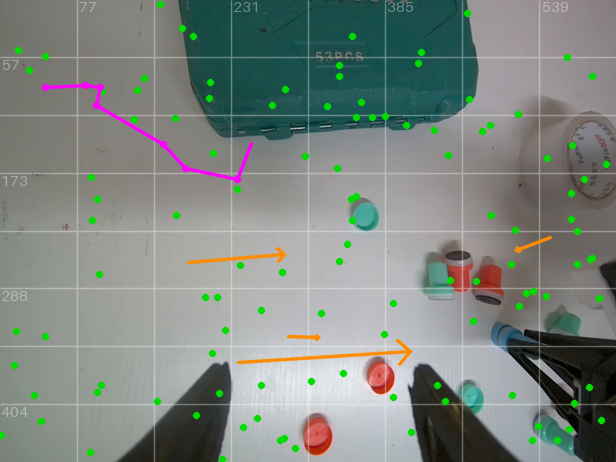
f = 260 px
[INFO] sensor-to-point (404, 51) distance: 21 centimetres
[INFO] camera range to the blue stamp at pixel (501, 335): 27 centimetres
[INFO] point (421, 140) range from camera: 27 centimetres
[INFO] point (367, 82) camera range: 21 centimetres
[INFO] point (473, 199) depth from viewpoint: 28 centimetres
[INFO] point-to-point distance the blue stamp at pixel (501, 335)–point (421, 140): 22 centimetres
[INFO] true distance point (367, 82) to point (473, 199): 18 centimetres
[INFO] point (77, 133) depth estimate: 22 centimetres
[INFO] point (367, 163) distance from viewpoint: 26 centimetres
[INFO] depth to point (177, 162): 23 centimetres
